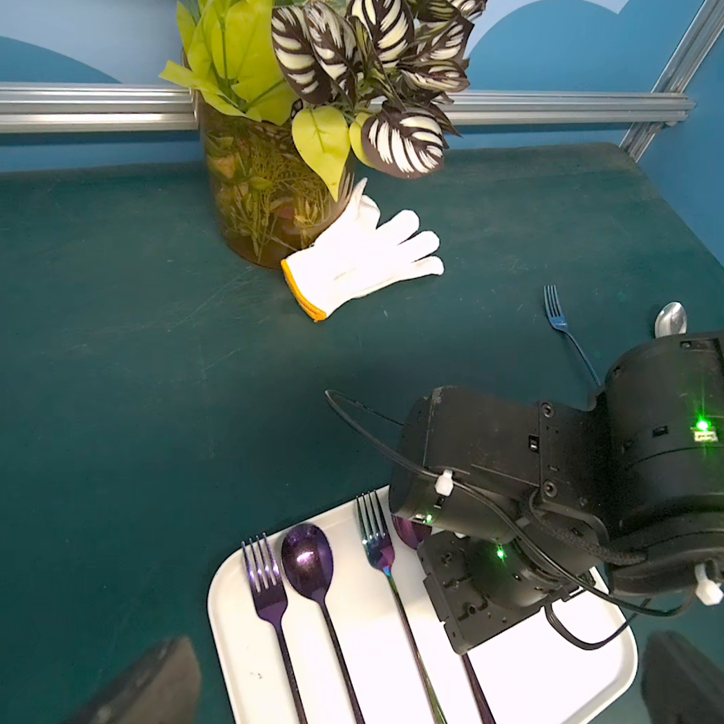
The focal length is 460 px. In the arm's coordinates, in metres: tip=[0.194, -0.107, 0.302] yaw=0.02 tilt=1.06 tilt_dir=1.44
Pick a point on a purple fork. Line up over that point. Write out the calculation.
Purple fork: at (260, 561)
Going straight down, the gripper lands at: (319, 681)
Gap right in the image ≈ -0.054 m
Gap up in the image ≈ 0.072 m
Image right, in the arm's axes = (cos(yaw), sin(yaw)) = (cos(0.02), sin(0.02)) = (1.000, 0.020)
Image up, in the arm's axes = (-sin(yaw), cos(yaw)) = (-0.020, 1.000)
Move = gap right × image right + gap up × image up = -0.054 × (1.000, 0.020) + 0.072 × (-0.020, 1.000) = (-0.055, 0.071) m
Target = tip + move = (0.194, -0.107) + (-0.055, 0.071) = (0.139, -0.036) m
Distance to move = √((-0.055)² + 0.071²) = 0.090 m
Lined up before the move (within 0.02 m)? 0.090 ≥ 0.02, so no
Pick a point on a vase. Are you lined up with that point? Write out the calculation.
Vase: at (274, 201)
Going straight down, the gripper lands at: (319, 681)
Gap right in the image ≈ -0.089 m
Gap up in the image ≈ 0.362 m
Image right, in the arm's axes = (cos(yaw), sin(yaw)) = (cos(0.02), sin(0.02)) = (1.000, 0.020)
Image up, in the arm's axes = (-sin(yaw), cos(yaw)) = (-0.020, 1.000)
Move = gap right × image right + gap up × image up = -0.089 × (1.000, 0.020) + 0.362 × (-0.020, 1.000) = (-0.096, 0.360) m
Target = tip + move = (0.194, -0.107) + (-0.096, 0.360) = (0.098, 0.253) m
Distance to move = √((-0.096)² + 0.360²) = 0.373 m
Lined up (within 0.02 m)? 0.373 ≥ 0.02, so no
